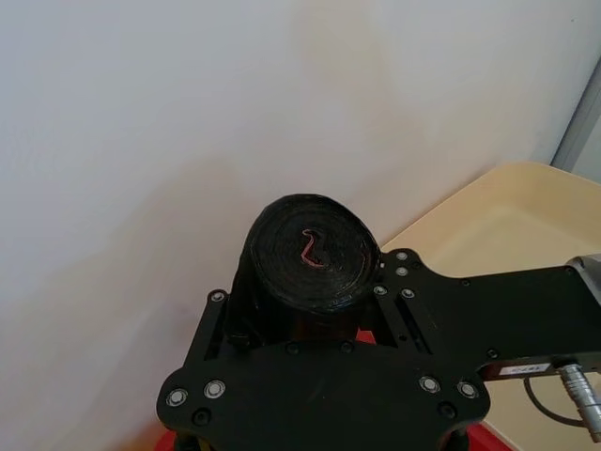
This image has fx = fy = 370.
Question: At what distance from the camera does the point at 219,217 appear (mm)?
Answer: 224

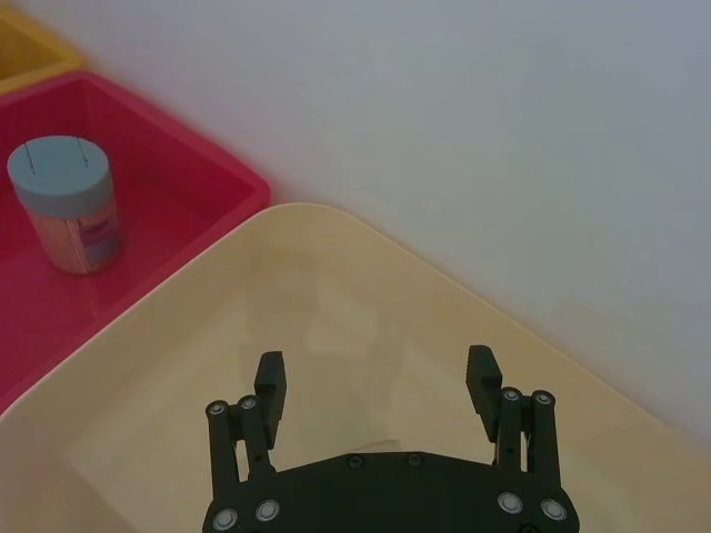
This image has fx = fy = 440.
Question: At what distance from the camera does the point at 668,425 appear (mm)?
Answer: 249

